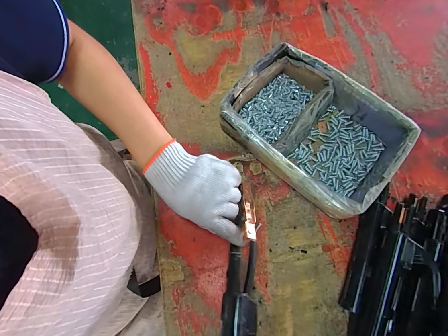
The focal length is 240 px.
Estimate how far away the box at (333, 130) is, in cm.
38.1
